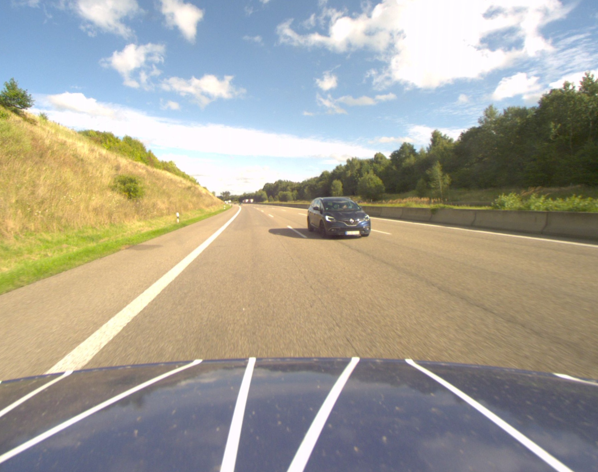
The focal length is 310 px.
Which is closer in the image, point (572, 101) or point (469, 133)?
point (572, 101)

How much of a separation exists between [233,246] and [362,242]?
15.9 feet

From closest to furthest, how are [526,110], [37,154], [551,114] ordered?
[37,154], [551,114], [526,110]

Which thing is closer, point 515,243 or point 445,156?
point 515,243

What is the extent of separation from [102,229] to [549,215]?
787 inches

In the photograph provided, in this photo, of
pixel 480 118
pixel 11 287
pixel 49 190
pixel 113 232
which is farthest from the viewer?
pixel 480 118

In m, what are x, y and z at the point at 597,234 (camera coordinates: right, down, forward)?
(8.95, -0.14, 10.98)

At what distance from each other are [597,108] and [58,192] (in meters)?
68.0

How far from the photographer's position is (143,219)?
72.4 feet

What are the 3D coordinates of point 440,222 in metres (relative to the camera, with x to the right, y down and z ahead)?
(7.58, -0.84, 18.46)

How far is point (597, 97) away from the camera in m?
49.8

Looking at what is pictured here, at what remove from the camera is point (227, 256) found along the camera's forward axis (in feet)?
30.7

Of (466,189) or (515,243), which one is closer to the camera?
(515,243)

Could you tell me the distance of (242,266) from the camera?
7.81 meters

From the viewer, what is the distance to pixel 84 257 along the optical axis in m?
8.62

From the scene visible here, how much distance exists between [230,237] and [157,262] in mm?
5756

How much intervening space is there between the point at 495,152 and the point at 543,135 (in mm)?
9973

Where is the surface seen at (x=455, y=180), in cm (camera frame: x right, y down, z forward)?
(3171, -1191, 6881)

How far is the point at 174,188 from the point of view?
52123 millimetres

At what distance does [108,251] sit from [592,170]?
57992 millimetres

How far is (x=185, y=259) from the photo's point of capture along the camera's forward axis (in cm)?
888

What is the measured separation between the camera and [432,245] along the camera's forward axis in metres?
11.2

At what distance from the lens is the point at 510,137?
206ft
